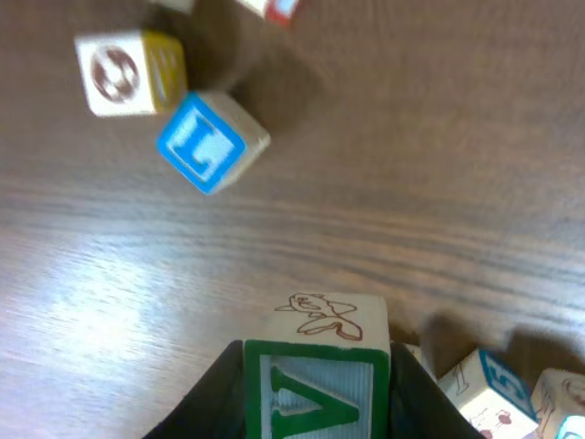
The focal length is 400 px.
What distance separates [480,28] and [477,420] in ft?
0.540

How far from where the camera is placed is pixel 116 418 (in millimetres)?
278

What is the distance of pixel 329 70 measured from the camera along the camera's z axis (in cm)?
17.1

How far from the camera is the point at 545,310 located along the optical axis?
0.577 ft

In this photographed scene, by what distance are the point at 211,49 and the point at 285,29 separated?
0.036 meters

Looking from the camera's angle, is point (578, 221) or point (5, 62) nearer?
point (578, 221)

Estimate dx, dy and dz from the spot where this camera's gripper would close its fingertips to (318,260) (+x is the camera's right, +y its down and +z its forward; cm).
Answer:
(0.8, -1.4, 10.5)

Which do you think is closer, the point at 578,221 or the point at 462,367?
the point at 578,221

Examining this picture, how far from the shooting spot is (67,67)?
0.672 ft

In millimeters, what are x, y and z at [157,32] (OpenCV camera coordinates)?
(-62, -87, 186)

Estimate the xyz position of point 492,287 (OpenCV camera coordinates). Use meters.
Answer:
(0.094, 0.032, 0.179)

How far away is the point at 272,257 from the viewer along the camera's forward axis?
0.676 feet

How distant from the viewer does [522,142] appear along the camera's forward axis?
0.519 feet

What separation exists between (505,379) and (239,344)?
14.8cm

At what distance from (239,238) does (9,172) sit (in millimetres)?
144

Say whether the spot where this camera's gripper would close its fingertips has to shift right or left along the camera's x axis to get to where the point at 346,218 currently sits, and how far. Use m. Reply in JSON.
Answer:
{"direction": "right", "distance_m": 0.021}

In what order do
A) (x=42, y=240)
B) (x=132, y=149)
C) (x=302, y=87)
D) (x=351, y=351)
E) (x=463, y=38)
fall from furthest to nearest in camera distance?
(x=42, y=240)
(x=132, y=149)
(x=302, y=87)
(x=463, y=38)
(x=351, y=351)

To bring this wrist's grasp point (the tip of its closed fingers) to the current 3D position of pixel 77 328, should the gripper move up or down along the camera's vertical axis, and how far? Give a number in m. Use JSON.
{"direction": "down", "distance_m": 0.035}

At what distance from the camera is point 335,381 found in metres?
0.077

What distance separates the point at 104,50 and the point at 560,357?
244mm

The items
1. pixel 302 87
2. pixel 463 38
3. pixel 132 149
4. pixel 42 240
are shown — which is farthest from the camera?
pixel 42 240

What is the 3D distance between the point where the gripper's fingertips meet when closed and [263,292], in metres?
0.121

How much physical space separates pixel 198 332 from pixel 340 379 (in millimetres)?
173

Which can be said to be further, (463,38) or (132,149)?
(132,149)

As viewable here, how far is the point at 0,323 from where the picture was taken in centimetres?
27.8

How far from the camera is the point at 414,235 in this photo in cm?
18.2

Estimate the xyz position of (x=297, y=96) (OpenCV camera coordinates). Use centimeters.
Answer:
(0.3, -5.5, 17.8)
